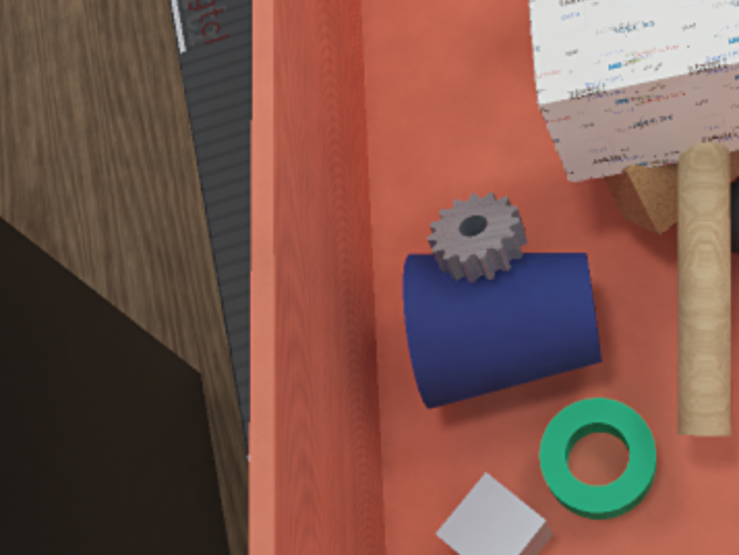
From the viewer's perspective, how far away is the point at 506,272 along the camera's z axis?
505 mm

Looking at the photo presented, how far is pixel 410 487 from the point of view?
54.8cm

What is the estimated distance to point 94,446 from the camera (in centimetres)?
123.5

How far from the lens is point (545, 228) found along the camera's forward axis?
587mm
